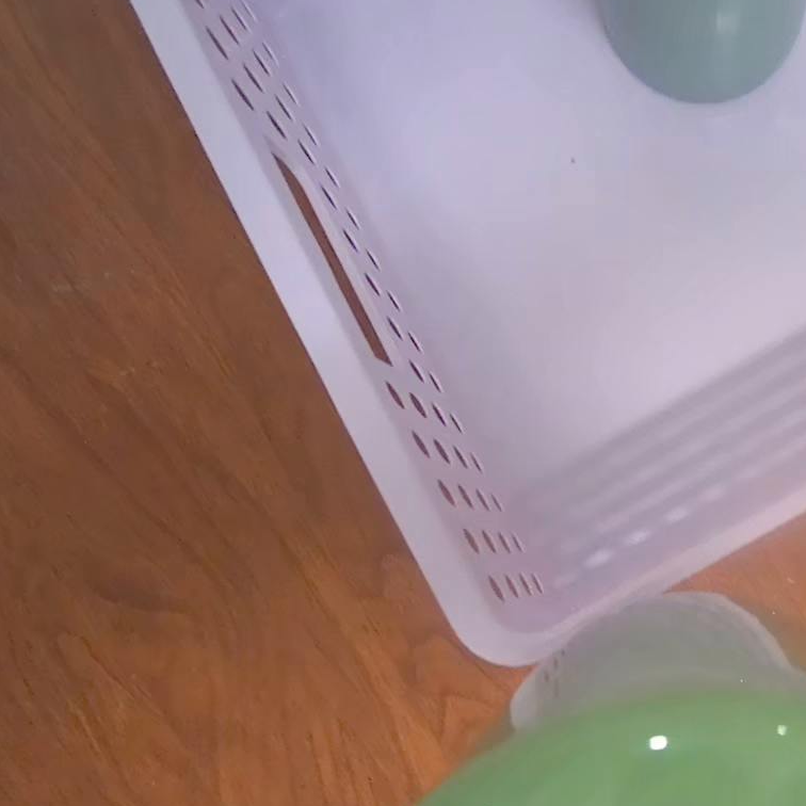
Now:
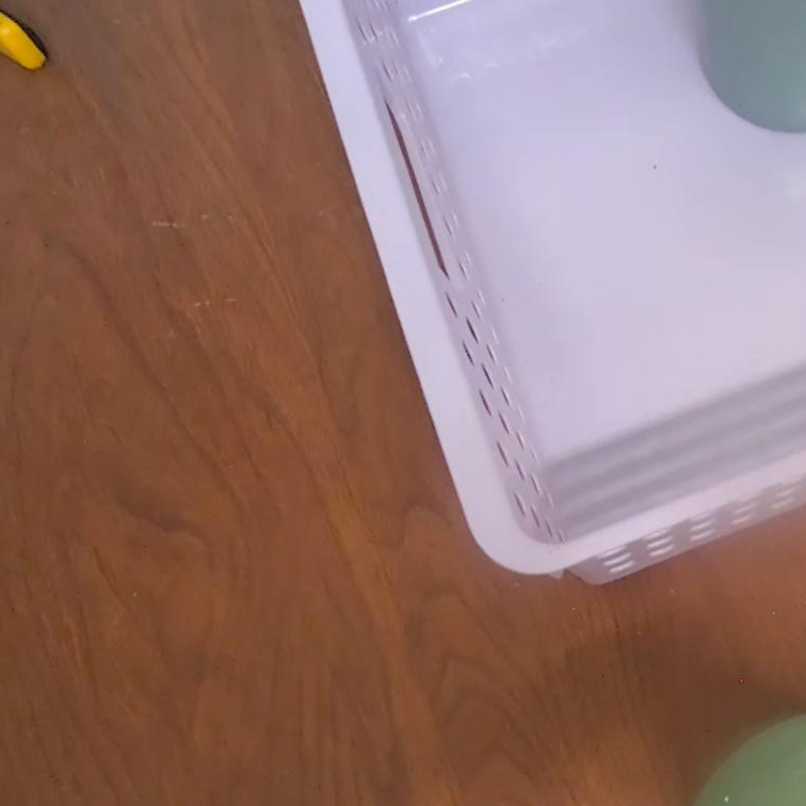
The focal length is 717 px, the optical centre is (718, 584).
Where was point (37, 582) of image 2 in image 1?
[35, 677]
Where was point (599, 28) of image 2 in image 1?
[489, 2]
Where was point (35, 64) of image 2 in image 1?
out of view
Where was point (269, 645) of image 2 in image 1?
[273, 706]
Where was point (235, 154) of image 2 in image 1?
[122, 199]
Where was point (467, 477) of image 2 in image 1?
[441, 580]
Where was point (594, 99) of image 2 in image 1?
[496, 90]
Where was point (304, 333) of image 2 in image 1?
[240, 391]
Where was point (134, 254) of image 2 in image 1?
[43, 326]
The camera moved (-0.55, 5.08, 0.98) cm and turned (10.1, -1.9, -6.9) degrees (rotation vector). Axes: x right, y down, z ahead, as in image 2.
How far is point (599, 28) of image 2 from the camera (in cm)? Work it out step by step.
Match in image 1: (489, 2)
Lens distortion: small, but non-square pixels can throw off triangulation
Estimated depth ≈ 29.2 cm
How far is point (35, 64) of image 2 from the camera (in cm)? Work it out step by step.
Match in image 1: out of view, so can't triangulate
Estimated depth ≈ 29.0 cm
